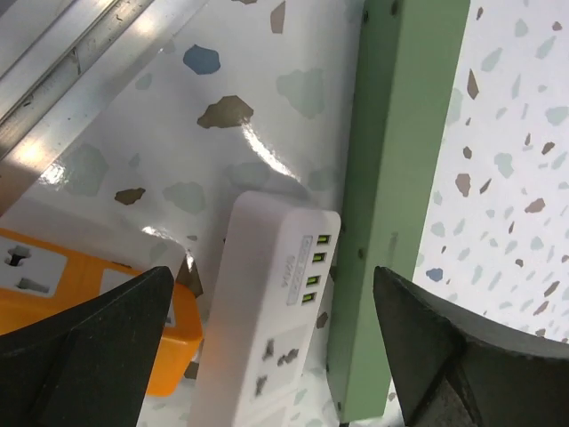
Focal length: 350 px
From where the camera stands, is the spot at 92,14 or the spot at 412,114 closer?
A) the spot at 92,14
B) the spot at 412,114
A)
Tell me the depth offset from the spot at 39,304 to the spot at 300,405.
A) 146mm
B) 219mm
A)
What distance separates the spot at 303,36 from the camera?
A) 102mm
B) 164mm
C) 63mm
B)
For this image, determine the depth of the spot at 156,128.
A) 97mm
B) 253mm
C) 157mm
C)
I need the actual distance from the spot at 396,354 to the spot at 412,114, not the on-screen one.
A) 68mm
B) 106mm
B)
